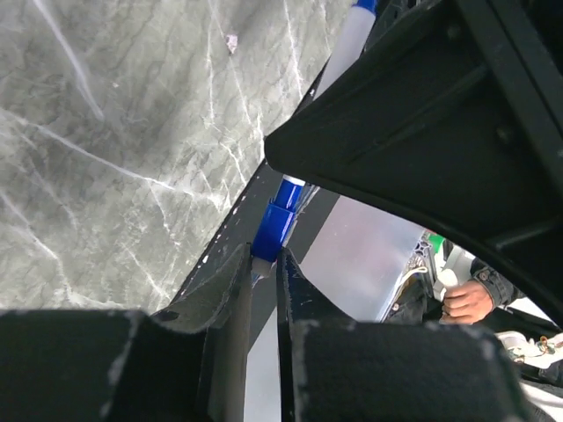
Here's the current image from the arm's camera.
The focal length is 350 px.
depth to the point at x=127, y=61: 15 centimetres
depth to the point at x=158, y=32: 15 centimetres
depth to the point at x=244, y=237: 26 centimetres
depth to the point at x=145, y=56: 15 centimetres
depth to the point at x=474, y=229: 9 centimetres
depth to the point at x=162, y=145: 18 centimetres
